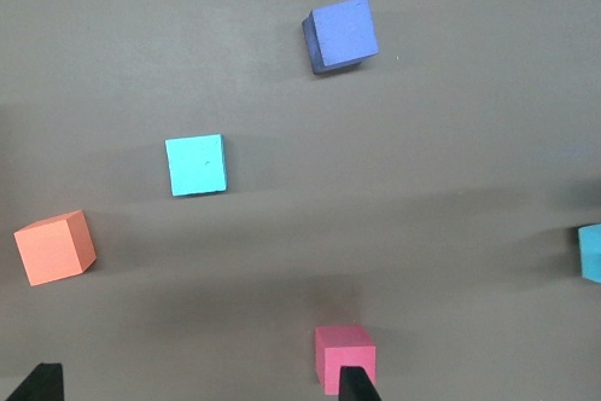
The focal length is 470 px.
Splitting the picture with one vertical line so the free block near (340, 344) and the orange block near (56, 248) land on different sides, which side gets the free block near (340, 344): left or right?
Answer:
right
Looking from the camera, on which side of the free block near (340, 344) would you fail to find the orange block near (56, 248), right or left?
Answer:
right
